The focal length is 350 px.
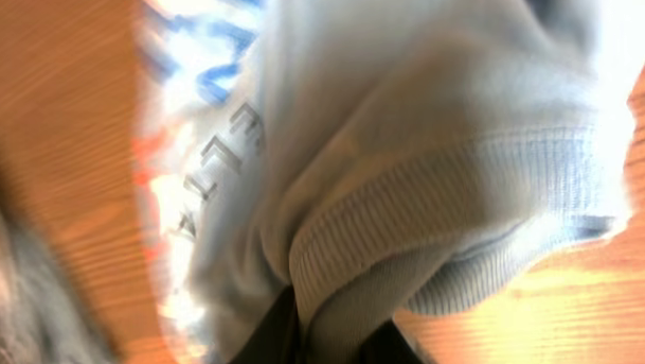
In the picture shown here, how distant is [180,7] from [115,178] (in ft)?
0.419

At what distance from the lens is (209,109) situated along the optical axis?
0.660ft

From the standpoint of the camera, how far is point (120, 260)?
27.0 centimetres

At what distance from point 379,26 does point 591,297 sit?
18.5 cm

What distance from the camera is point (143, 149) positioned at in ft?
0.743

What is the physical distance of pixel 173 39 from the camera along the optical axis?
0.637 ft

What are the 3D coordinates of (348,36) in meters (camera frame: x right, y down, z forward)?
(0.012, -0.067, 0.158)

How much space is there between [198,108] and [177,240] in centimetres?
9.4

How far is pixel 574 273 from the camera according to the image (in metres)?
0.184

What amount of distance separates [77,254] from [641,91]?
0.377m

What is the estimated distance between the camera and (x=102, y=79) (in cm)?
21.6

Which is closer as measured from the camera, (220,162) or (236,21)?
(236,21)

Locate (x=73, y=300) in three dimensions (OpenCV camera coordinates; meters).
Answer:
(-0.210, 0.100, 0.292)

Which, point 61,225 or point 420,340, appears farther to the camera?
point 61,225

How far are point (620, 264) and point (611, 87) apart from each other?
9.5cm

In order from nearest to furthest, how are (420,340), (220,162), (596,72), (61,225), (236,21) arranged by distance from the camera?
(596,72) → (236,21) → (220,162) → (420,340) → (61,225)

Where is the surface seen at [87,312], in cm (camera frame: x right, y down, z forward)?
(-20.5, 11.4, 30.1)

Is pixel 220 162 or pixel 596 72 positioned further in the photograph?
pixel 220 162

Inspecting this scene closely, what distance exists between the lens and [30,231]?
283 millimetres

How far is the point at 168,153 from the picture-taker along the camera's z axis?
0.722 feet

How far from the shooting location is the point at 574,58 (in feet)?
0.458

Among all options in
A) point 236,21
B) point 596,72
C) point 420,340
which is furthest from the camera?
point 420,340

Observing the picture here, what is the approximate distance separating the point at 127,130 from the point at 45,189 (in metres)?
0.101
